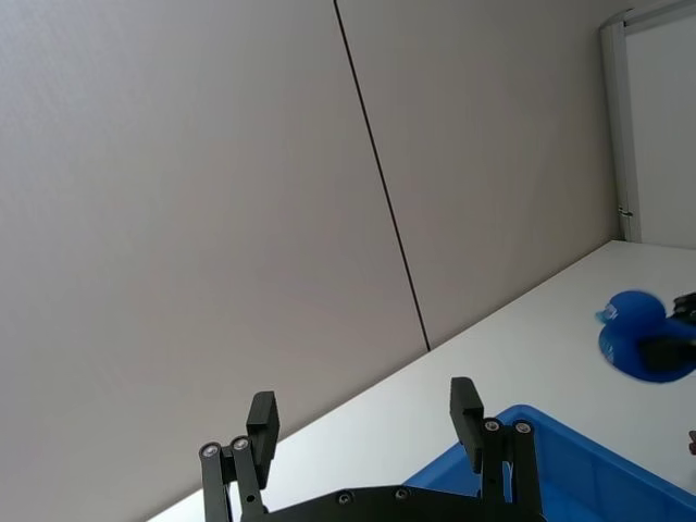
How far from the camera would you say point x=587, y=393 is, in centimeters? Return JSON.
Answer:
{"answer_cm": 44.7}
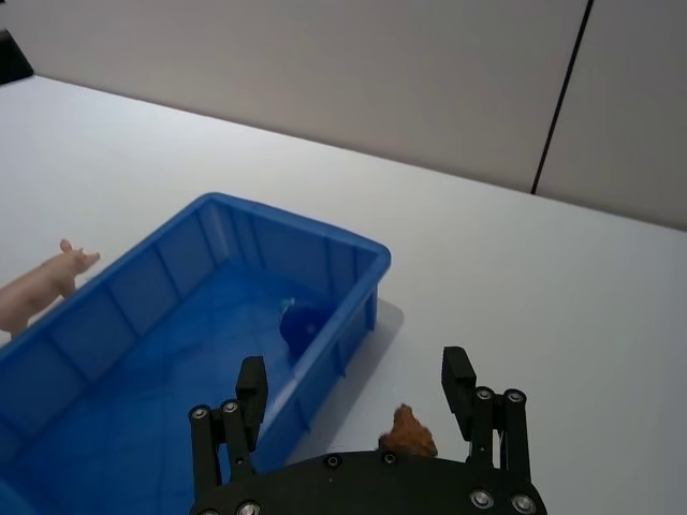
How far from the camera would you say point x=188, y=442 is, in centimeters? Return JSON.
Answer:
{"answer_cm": 27.6}
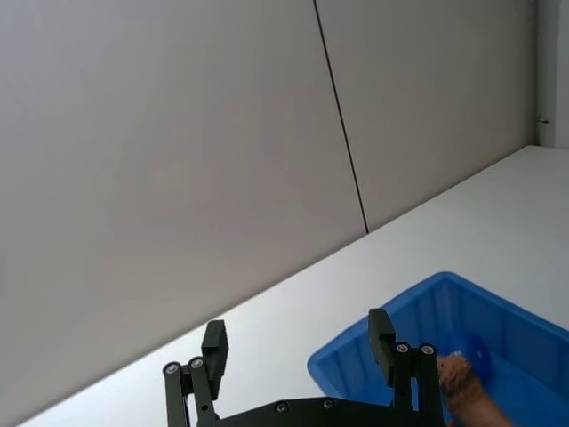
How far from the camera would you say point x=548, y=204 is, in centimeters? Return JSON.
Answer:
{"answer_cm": 53.0}
